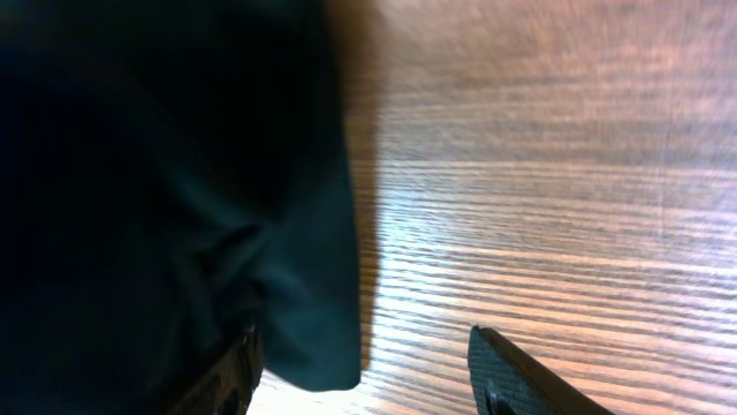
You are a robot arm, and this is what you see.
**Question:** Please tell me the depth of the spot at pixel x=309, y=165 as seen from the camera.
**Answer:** 16.0 centimeters.

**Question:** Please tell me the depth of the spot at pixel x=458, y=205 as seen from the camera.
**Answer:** 14.4 centimeters.

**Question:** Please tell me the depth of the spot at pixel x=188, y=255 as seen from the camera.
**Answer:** 18.6 centimeters.

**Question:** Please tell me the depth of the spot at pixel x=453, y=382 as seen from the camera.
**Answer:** 18.1 centimeters.

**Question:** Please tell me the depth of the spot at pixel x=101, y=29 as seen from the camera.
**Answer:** 15.4 centimeters.

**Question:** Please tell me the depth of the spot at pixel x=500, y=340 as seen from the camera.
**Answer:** 8.2 centimeters.

